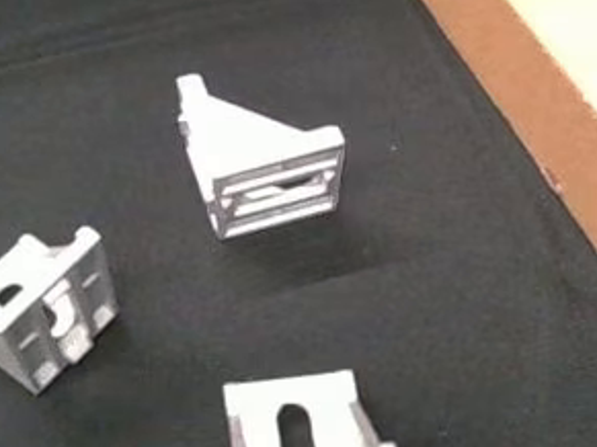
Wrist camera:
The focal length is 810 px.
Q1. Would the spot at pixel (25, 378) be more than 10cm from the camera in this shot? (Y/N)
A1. Y

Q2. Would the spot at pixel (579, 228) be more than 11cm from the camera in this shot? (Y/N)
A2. Y

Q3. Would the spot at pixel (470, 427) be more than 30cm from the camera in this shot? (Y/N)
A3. N

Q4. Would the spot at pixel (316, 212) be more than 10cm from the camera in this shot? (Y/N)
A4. Y

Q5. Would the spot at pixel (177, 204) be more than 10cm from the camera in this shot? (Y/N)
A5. Y

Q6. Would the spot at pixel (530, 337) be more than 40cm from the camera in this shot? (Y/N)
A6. N

